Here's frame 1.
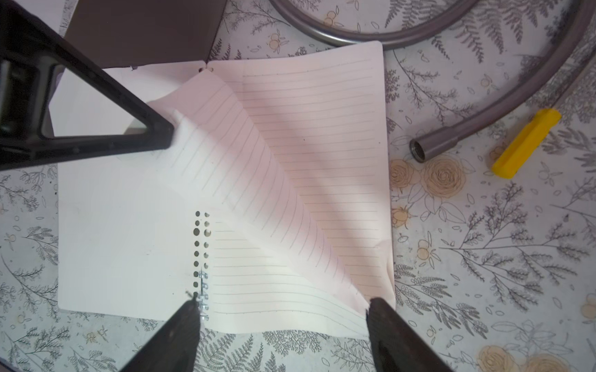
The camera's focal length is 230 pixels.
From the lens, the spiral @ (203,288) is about 23.4 centimetres away.
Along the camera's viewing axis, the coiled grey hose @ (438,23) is 21.9 centimetres out.
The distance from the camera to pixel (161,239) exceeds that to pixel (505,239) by 3.2 centimetres.
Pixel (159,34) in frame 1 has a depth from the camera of 25.1 centimetres.
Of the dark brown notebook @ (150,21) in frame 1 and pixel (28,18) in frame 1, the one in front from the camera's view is pixel (28,18) in frame 1.
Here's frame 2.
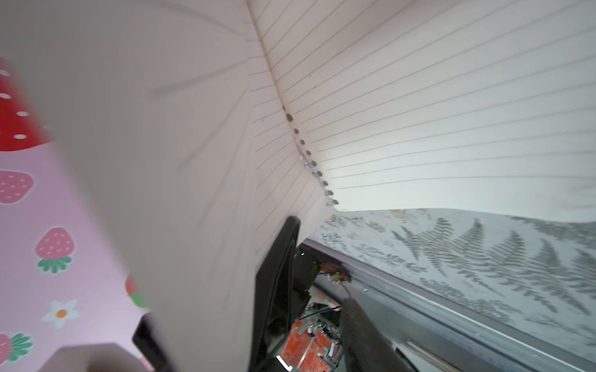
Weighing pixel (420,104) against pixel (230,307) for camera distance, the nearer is pixel (230,307).
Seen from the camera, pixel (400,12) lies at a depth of 11.1 centimetres.
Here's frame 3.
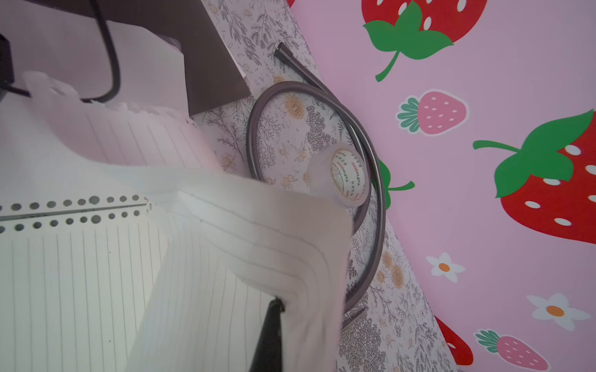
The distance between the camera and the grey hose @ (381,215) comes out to 45.4 centimetres.
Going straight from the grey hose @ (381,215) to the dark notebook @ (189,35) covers 41.2 centimetres.
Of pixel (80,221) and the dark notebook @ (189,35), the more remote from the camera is the dark notebook @ (189,35).
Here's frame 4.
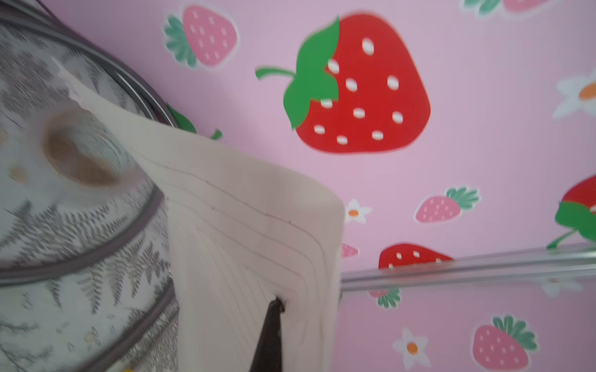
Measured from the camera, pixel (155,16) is 25.8 centimetres away.
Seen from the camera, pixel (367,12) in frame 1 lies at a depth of 23.5 centimetres.
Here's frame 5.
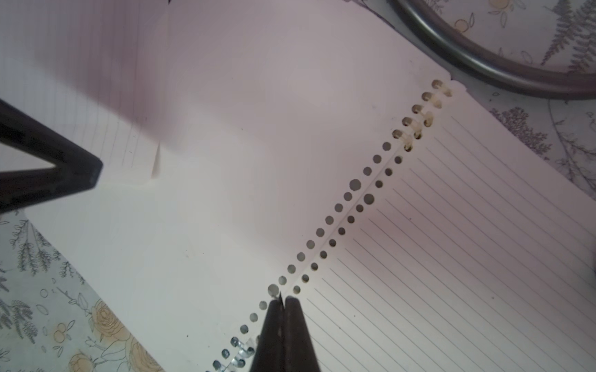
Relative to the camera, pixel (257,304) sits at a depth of 16.6 centimetres.
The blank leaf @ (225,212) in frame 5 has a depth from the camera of 16.6 centimetres.
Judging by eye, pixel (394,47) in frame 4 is 25.2 centimetres from the camera.
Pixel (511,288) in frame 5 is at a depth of 17.5 centimetres.
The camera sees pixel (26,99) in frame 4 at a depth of 21.8 centimetres.
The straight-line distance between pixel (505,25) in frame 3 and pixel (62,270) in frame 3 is 50.9 centimetres.
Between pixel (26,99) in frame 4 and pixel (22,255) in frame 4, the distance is 14.7 centimetres.
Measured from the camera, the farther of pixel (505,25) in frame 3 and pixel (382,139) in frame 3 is pixel (382,139) in frame 3.
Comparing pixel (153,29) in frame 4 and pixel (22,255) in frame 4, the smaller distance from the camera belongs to pixel (22,255) in frame 4.
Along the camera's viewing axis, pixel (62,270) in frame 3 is 14.9 centimetres out.
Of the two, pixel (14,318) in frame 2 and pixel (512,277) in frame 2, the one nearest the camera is pixel (512,277) in frame 2.
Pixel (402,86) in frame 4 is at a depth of 27.6 centimetres.
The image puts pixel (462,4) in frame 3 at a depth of 31.9 centimetres.
